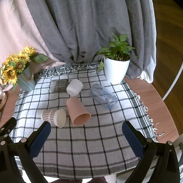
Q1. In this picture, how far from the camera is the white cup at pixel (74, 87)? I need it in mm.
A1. 399

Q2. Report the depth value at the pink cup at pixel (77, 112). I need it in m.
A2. 0.291

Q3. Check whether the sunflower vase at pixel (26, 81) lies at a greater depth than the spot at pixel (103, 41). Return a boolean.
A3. false

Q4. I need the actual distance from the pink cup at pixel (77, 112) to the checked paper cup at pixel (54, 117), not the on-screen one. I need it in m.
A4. 0.091

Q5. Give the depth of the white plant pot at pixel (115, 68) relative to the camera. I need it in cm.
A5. 40.4

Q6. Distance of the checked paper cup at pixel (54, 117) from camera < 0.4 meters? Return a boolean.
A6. true

